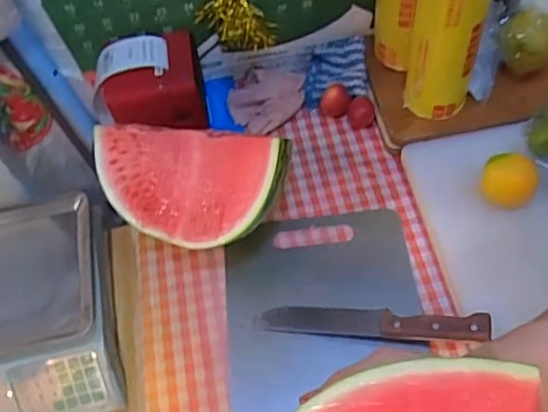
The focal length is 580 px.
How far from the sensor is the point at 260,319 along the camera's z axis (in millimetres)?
695

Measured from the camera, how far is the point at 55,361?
31.09 inches

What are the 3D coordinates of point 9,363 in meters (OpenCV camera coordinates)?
(-0.342, 0.205, 0.779)

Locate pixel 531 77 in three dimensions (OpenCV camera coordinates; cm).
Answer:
(36.9, -18.3, 81.5)

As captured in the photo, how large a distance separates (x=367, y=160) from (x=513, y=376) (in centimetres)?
54.5

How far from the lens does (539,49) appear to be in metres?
0.80

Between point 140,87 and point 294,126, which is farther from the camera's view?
point 294,126

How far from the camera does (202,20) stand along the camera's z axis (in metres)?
0.82

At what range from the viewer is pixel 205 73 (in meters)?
0.92

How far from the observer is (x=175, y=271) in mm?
764

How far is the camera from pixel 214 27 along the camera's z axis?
2.703 feet

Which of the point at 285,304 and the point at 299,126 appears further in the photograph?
the point at 299,126

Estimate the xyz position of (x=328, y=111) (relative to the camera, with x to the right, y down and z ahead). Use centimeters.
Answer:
(8.1, -13.9, 86.3)

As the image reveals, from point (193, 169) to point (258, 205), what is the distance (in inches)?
3.64

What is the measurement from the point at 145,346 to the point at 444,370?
0.47 meters

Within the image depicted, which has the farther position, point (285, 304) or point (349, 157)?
point (349, 157)

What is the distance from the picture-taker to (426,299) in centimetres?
69.5

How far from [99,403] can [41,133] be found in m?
0.44

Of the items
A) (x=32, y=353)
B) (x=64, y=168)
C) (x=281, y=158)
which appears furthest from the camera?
(x=64, y=168)

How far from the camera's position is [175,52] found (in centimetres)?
83.8

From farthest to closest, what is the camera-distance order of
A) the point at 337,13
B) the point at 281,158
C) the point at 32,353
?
the point at 337,13 → the point at 32,353 → the point at 281,158

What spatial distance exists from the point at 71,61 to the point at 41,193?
297 millimetres

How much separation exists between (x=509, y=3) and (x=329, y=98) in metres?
0.28
